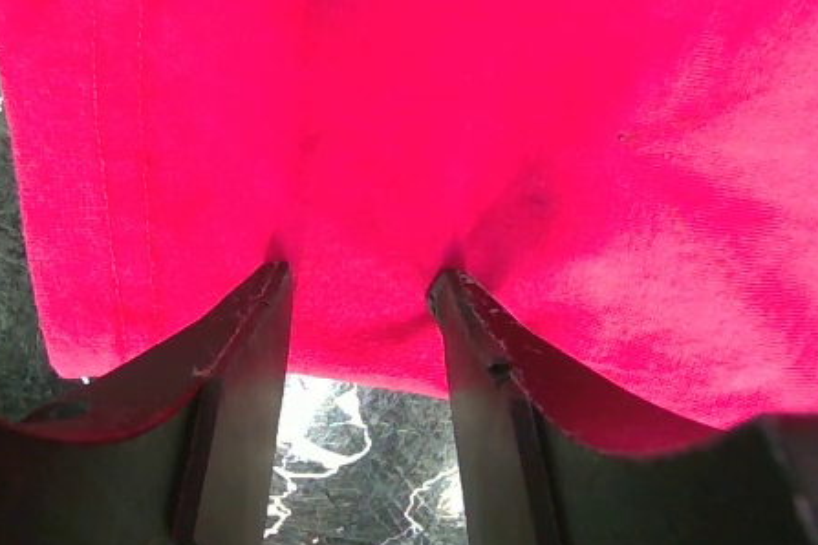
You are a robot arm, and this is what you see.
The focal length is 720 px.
[request] How much more must the gripper move forward for its fingers to be level with the red cloth at (482,24)?
[reply] 16 millimetres
[request] From the wrist camera, does the red cloth at (482,24) show up left or right of the gripper?
a. left
b. right
[reply] b.
